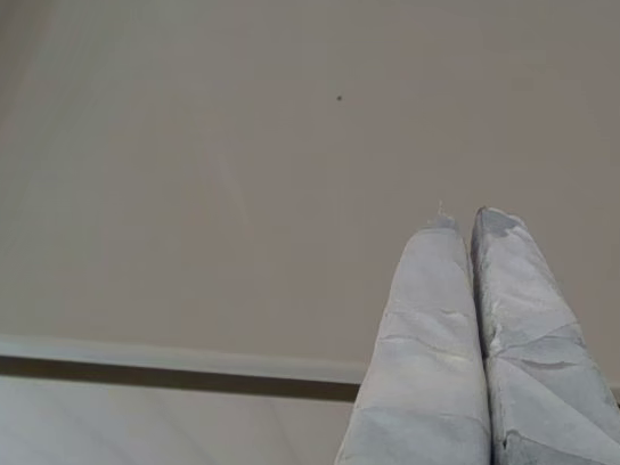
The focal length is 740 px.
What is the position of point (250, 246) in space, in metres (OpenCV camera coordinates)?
(-0.021, 0.005, 0.271)

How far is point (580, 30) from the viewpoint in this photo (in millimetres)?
318

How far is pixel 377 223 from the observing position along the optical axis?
10.63 inches

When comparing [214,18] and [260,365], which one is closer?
[260,365]

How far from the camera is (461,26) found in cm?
32.2

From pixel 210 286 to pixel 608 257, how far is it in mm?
143

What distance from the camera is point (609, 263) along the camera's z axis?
258mm

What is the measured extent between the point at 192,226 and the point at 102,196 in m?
0.038

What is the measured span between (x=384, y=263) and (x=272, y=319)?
0.044 m

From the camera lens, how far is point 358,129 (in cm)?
29.6

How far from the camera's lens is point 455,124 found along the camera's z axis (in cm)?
29.5

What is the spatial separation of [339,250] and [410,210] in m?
0.031

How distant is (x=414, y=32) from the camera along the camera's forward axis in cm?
32.2

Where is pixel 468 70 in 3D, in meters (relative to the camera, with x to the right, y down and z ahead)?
(0.067, -0.068, 0.310)

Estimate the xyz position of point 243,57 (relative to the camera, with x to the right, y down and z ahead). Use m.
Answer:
(-0.027, -0.073, 0.322)

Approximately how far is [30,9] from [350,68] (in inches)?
5.71

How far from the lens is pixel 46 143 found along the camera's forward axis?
306mm

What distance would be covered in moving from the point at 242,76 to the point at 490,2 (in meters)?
0.115

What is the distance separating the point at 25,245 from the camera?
28.2 cm
